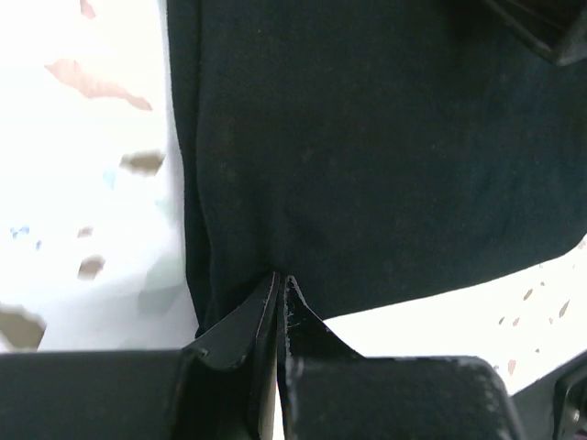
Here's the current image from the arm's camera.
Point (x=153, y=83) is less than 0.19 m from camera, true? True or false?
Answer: True
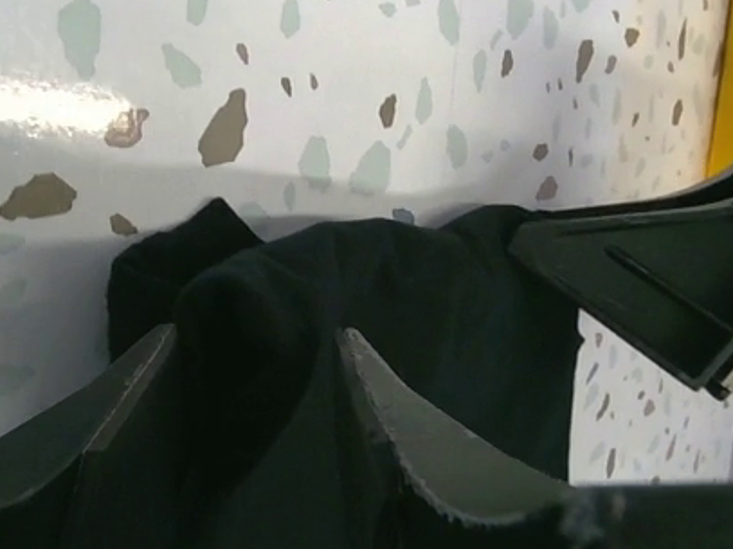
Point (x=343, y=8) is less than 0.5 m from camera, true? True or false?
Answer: True
